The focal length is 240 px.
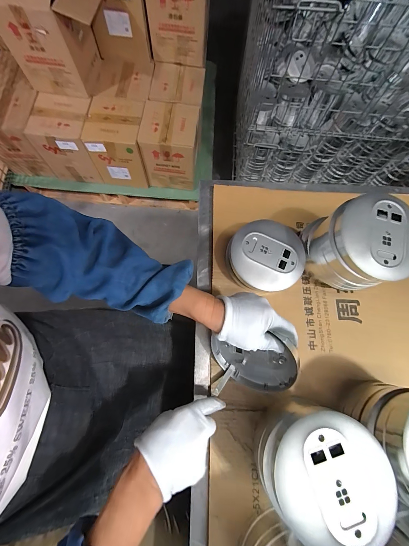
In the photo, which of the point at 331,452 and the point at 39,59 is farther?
the point at 39,59

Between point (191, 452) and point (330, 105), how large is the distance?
4.103 feet

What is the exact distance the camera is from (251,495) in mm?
343

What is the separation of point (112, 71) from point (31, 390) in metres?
1.25

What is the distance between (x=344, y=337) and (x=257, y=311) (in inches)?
8.78

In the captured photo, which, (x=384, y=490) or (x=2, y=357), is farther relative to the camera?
(x=384, y=490)

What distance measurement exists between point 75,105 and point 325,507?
4.374 ft

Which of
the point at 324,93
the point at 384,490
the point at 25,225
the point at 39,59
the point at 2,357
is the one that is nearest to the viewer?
the point at 2,357

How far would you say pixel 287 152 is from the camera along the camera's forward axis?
101.0 cm

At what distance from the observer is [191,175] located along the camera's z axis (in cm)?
106.5

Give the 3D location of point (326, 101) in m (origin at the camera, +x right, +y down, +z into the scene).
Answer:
(0.498, -0.697, 0.961)

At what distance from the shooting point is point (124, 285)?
1.011ft

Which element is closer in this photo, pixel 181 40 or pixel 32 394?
pixel 32 394

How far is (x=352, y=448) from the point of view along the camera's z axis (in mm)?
267

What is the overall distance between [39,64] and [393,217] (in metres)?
1.20

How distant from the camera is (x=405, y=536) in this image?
0.28 m

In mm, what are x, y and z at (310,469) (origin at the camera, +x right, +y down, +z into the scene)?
(117, 216, 260)

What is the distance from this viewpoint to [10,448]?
210 millimetres

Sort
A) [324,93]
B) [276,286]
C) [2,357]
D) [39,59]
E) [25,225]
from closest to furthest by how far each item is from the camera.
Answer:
[2,357], [25,225], [276,286], [39,59], [324,93]

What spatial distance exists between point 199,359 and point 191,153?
827mm

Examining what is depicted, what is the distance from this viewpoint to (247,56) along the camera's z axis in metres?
1.05

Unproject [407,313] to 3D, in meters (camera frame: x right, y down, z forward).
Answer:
(0.382, 0.076, 0.444)

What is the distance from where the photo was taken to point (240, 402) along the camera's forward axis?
1.272ft
